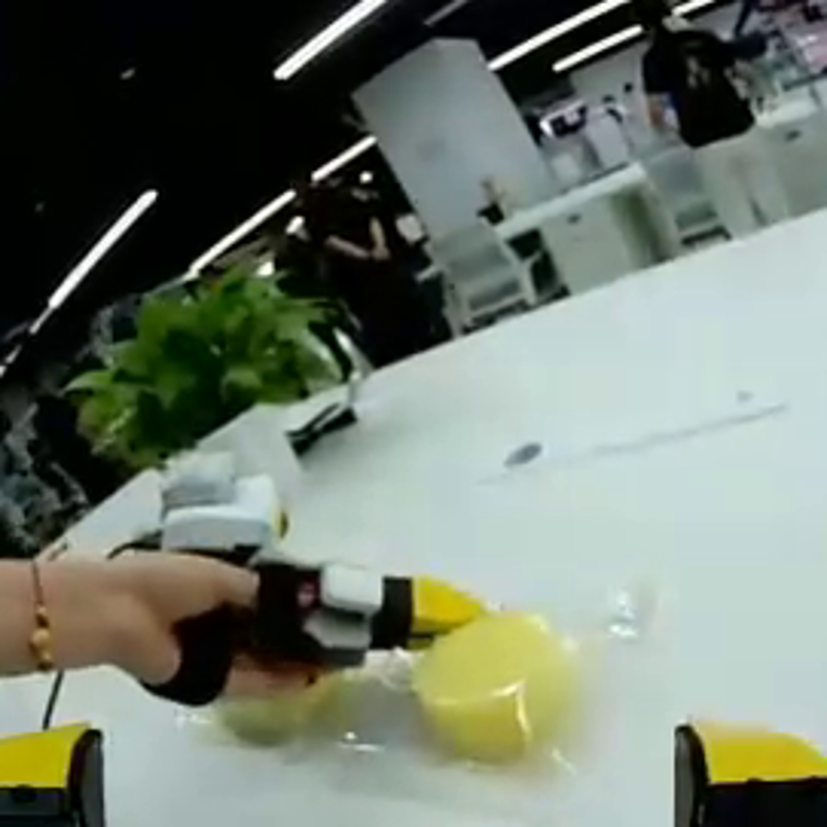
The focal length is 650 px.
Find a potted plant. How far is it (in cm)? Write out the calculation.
Position in the image: (215, 349)
Opposite edges: (167, 297), (225, 422)
Apparent span = √((225 − 167)² + (422 − 297)²) = 138 px
Physical span ≈ 18.5 cm
Depth = focal length × physical span ÷ apparent span = 650 × 18.5 ÷ 138 = 87.1 cm
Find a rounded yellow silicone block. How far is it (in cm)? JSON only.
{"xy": [498, 678], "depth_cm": 27.6}
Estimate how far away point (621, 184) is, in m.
2.965
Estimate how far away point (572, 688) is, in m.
0.286
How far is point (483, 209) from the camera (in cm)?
547.9
